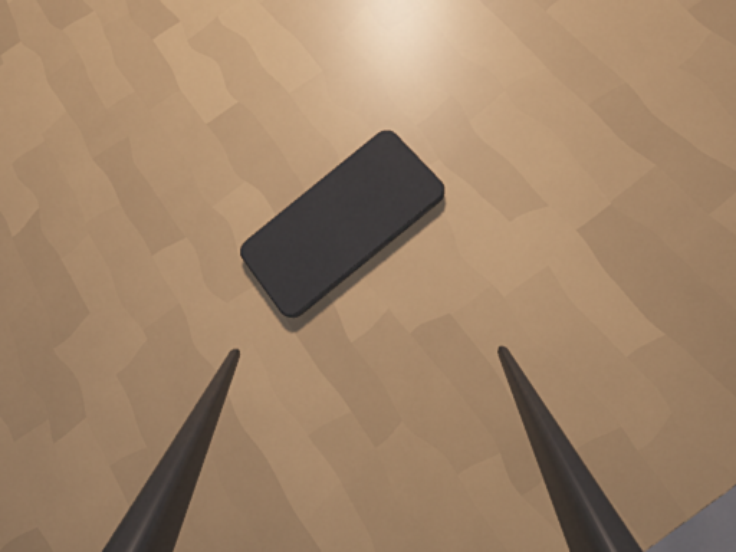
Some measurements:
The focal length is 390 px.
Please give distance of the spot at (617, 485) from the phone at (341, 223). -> About 9.3 inches apart.
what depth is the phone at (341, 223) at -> That's 11.0 inches.
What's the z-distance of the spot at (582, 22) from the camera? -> Around 11.4 inches.
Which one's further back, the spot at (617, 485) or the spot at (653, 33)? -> It would be the spot at (653, 33).
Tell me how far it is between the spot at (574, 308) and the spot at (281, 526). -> They're about 9.3 inches apart.
